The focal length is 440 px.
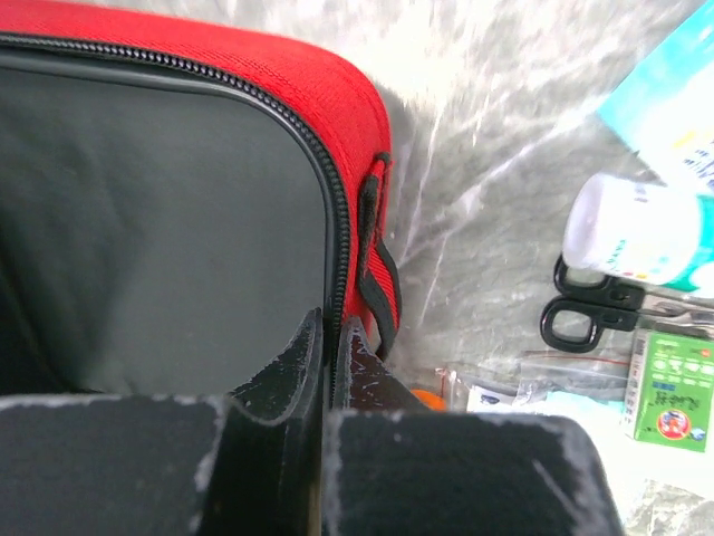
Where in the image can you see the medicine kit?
(279, 78)

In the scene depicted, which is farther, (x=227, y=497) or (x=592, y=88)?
(x=592, y=88)

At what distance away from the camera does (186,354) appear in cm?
24.3

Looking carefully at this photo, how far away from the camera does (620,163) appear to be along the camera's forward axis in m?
0.22

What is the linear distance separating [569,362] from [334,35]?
8.75 inches

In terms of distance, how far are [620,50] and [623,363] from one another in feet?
0.53

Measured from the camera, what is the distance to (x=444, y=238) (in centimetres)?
24.6

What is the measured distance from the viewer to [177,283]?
22.1 centimetres

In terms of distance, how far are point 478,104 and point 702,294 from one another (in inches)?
5.32

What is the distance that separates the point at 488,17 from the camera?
0.691 ft

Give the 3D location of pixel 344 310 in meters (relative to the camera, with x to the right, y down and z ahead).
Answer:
(-0.003, 0.012, 0.135)

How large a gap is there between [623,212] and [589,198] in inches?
0.79

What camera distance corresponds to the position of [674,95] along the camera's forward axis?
0.656 ft

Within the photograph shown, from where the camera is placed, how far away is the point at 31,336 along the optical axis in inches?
10.34

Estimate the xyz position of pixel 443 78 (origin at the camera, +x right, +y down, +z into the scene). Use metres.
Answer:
(0.045, -0.098, 0.222)

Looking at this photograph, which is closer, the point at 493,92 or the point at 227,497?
the point at 227,497

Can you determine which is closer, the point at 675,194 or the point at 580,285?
the point at 675,194

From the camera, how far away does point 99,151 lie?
19.8cm
